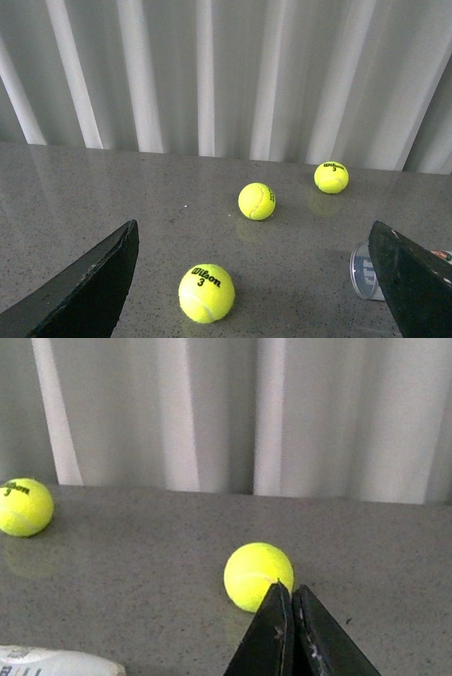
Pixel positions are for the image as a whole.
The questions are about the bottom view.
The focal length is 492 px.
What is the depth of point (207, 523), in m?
0.630
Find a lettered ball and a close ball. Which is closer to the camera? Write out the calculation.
Lettered ball: at (21, 506), depth ≈ 55.8 cm
Close ball: at (259, 575), depth ≈ 45.4 cm
Comparison: 45.4 < 55.8
Closer: close ball
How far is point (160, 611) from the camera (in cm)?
48.8
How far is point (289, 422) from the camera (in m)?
0.617
